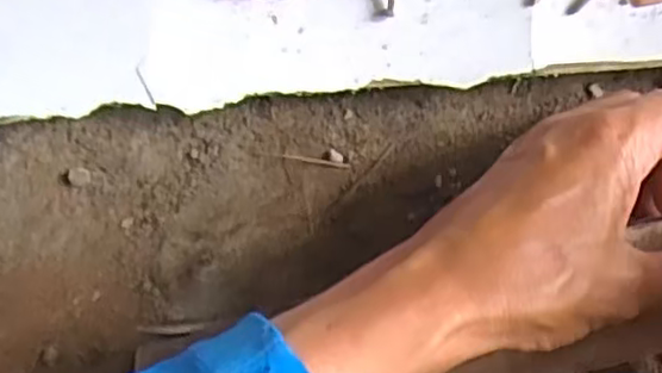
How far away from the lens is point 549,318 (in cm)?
26.5

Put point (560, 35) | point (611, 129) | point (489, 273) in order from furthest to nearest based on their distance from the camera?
point (560, 35) → point (611, 129) → point (489, 273)

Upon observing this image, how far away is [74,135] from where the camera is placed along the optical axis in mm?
355

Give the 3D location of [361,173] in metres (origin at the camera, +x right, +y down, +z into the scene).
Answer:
(0.014, -0.006, 0.357)

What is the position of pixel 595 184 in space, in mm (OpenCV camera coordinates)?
(93, -1, 274)

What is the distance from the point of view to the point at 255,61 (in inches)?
13.42

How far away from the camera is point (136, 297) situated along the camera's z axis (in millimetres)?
354

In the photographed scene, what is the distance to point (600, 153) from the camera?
279 millimetres

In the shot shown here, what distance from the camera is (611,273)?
0.272 m

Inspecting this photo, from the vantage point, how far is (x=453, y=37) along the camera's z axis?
0.340m

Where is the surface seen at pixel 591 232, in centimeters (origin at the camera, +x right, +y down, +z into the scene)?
(9.0, 1.6, 27.0)

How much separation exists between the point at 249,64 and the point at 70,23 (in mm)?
75

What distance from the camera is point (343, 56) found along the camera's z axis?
34.1 centimetres

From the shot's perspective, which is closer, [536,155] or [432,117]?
[536,155]

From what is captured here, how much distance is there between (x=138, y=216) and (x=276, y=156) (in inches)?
2.60

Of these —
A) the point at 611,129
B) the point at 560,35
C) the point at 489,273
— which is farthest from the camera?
the point at 560,35

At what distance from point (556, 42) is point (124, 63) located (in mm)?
183

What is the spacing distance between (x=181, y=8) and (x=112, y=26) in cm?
2.9

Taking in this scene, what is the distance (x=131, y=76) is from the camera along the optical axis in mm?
340

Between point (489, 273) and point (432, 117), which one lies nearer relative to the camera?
point (489, 273)

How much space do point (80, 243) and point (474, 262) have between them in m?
0.186

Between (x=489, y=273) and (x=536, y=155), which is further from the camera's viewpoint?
(x=536, y=155)

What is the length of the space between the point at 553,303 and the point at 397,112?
0.418 ft
